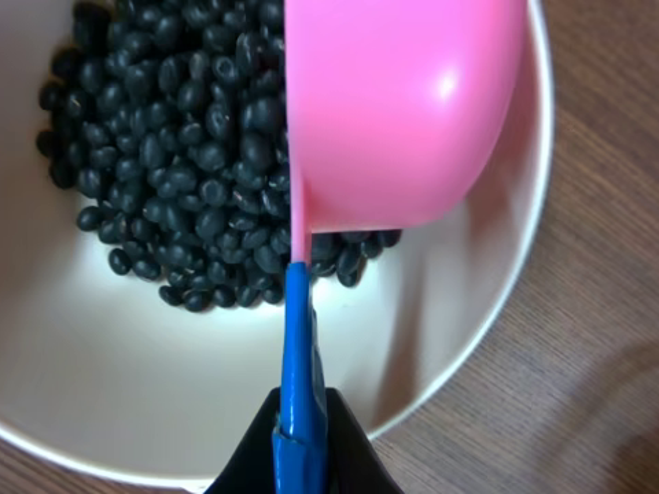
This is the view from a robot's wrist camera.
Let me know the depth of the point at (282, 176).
14.0 centimeters

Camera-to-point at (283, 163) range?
14.0 centimeters

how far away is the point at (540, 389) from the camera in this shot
22.0 centimeters

